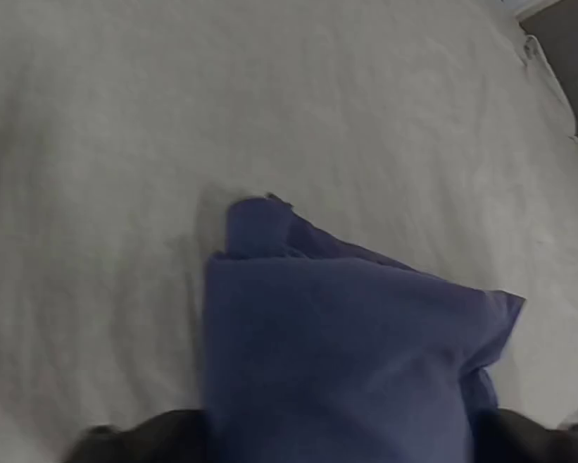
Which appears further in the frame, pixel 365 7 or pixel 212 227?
pixel 365 7

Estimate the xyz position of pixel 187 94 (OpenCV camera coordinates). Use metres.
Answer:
(-0.050, -0.065, 0.183)

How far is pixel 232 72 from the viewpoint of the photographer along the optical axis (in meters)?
0.206

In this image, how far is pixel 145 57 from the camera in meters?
0.173

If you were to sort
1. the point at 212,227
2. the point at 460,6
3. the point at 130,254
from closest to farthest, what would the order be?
1. the point at 130,254
2. the point at 212,227
3. the point at 460,6

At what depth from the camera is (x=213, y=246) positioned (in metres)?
0.169

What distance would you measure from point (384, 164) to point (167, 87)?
0.521 ft

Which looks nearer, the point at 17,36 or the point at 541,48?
the point at 17,36

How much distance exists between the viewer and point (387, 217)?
25.6cm

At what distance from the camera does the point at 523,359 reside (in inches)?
13.44

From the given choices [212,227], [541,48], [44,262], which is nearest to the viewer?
[44,262]

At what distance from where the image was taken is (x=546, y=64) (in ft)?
3.123

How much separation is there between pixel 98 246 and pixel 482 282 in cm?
30.4

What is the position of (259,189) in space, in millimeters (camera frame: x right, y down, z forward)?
(-15, -21, 194)

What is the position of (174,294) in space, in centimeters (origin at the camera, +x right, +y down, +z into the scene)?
(-4.5, 2.4, 15.1)

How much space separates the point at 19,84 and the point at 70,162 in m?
0.041

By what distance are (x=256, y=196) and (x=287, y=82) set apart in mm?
95

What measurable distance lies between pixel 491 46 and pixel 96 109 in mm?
764

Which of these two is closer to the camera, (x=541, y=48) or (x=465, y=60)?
(x=465, y=60)

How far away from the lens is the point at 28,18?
0.450 ft

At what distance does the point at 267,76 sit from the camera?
0.223m

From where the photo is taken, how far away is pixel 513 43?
84.8cm

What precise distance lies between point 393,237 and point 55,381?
207 millimetres
